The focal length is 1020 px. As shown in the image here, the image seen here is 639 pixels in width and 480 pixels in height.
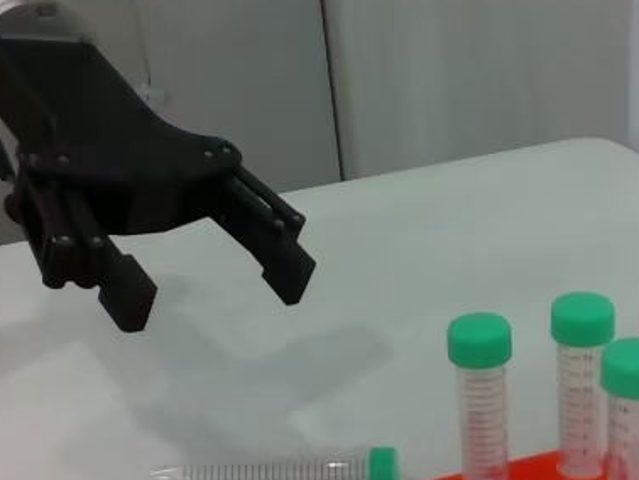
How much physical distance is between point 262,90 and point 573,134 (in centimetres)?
105.5

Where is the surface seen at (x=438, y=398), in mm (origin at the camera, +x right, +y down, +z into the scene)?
(63, 84, 537)

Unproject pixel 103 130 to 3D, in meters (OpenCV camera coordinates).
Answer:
(-0.085, -0.043, 0.415)

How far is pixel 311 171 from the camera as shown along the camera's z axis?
2.292 metres

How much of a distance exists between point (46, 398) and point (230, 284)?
15.6 cm

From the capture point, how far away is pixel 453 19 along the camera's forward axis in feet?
5.037

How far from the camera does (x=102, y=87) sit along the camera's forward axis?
0.436 metres

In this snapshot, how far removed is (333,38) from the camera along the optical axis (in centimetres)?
212.0

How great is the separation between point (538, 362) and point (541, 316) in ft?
0.182

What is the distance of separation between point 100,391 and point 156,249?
191 mm

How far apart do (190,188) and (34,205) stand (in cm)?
5.9

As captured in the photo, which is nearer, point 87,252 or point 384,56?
point 87,252

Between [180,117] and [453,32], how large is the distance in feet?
2.747

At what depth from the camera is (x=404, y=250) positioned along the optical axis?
0.714 metres

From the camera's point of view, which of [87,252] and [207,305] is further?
[207,305]

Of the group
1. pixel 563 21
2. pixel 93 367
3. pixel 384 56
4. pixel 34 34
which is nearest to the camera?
pixel 34 34

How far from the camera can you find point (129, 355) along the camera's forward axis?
0.607 meters

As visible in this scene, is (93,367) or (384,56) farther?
(384,56)

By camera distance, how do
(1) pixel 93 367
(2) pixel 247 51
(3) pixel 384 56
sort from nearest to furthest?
(1) pixel 93 367 → (3) pixel 384 56 → (2) pixel 247 51

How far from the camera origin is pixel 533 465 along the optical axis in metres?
0.373

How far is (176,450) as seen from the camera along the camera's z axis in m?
0.513

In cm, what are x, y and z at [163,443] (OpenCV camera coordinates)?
(-7.9, 10.3, 52.0)

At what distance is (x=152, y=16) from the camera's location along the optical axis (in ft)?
6.990
